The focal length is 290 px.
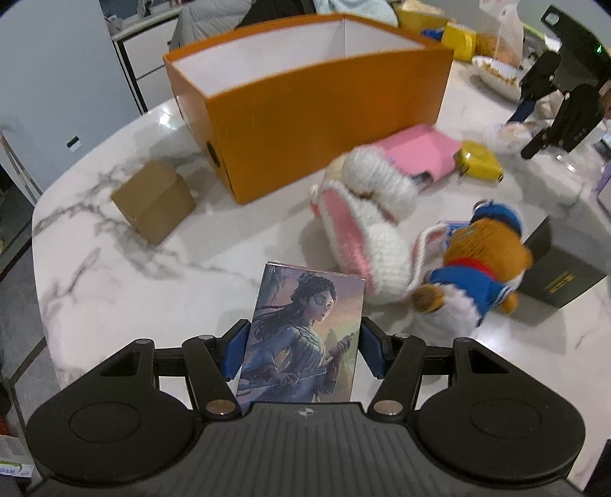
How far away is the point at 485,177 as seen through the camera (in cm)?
24.6

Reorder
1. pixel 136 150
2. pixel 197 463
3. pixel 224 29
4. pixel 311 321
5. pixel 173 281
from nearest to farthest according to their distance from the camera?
pixel 197 463 → pixel 311 321 → pixel 173 281 → pixel 136 150 → pixel 224 29

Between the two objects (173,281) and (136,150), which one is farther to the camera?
(136,150)

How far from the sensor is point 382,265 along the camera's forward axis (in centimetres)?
15.8

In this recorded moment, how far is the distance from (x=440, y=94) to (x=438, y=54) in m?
0.06

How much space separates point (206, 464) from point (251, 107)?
0.627ft

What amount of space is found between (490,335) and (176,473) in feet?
0.68

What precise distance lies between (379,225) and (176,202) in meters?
0.16

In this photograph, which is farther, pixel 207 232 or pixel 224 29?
pixel 224 29

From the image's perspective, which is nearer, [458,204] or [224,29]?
[458,204]

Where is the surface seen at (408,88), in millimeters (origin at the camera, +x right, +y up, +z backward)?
(100, 162, -230)

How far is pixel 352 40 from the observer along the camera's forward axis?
328mm

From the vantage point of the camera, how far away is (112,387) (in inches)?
2.26

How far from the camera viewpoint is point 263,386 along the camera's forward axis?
0.11 meters

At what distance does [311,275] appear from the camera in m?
0.13

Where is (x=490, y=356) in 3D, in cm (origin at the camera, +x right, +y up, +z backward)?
(6.1, -3.4, -7.5)

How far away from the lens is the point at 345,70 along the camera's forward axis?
18.2 cm

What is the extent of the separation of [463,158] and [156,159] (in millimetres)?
337

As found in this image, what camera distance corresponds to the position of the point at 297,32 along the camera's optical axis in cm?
29.7

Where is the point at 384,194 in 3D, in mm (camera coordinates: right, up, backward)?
(47, 36, -164)

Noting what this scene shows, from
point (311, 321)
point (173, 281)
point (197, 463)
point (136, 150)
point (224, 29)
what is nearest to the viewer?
point (197, 463)

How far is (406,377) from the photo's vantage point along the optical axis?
2.80 inches

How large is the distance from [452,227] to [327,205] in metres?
0.11
